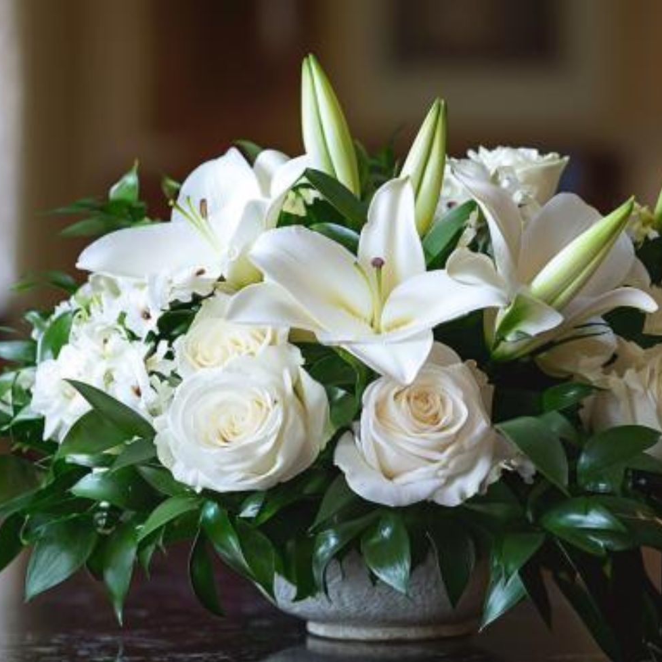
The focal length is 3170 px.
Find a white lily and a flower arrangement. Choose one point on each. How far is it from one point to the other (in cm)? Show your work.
White lily: pixel (359, 288), depth ≈ 168.3 cm
Flower arrangement: pixel (396, 388), depth ≈ 167.8 cm
Difference in the image plane ≈ 5.7 cm
Depth difference = 168.3 − 167.8 = 0.5 cm
Straight-line distance = √(difference in the image plane² + depth difference²) = √(5.7² + 0.5²) = 5.7 cm
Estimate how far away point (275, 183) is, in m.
1.766
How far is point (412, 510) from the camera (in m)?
1.713
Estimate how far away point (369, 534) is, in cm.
170.9
